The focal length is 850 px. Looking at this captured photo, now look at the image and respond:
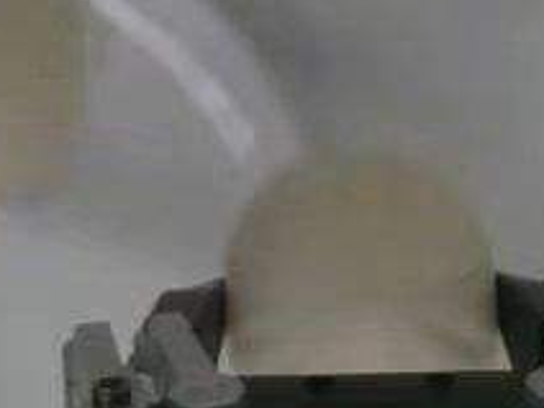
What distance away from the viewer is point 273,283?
23.6 cm

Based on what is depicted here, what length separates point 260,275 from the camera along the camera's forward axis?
23.7 centimetres

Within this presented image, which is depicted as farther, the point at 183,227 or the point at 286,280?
the point at 183,227

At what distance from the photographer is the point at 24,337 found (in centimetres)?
31.8

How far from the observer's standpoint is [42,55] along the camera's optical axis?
12.07 inches

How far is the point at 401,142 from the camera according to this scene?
34.4 centimetres

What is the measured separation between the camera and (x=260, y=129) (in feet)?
1.032

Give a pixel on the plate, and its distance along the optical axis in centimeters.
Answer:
(188, 78), 31.0 centimeters

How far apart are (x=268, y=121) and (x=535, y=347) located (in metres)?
0.141

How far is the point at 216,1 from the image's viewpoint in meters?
0.325

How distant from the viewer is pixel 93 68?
309mm

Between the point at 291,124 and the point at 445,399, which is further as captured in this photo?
the point at 291,124

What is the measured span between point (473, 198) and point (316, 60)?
0.088 m

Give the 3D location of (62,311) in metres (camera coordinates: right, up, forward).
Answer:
(-0.075, -0.038, 0.319)

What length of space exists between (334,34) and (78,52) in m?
0.100

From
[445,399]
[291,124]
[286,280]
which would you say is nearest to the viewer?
[445,399]

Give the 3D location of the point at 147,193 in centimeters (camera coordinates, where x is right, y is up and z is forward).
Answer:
(-4.5, 0.5, 31.9)

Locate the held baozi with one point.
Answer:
(360, 263)

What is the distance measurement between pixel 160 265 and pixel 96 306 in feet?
0.089
